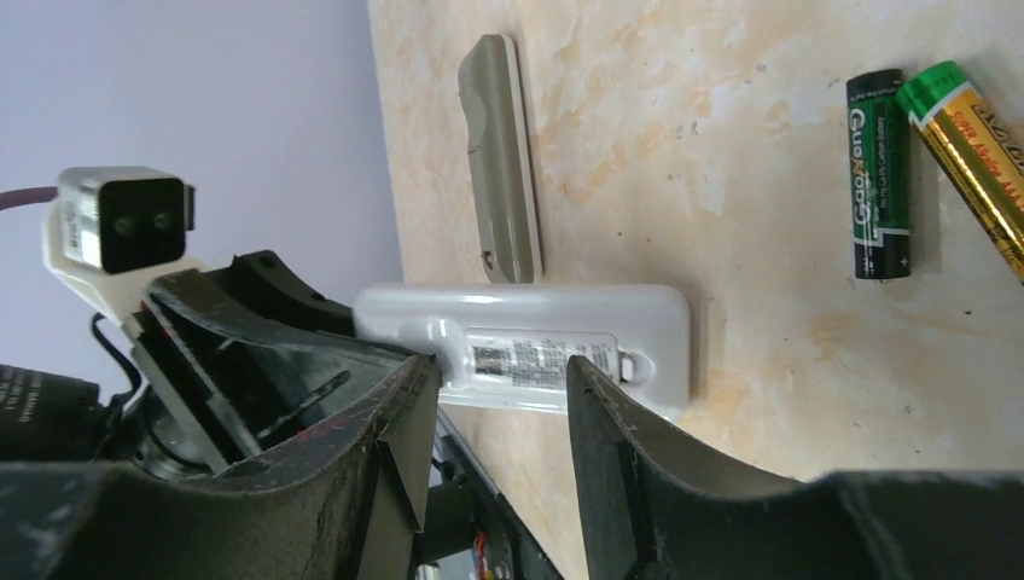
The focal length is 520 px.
Q1. Work out how far the green-black battery near [879, 175] is from the camera's viewpoint.
A1. It's roughly 107 mm from the lens.

Q2. What is the distance between the camera and the gold-orange battery near [981, 151]?
A2. Around 90 mm.

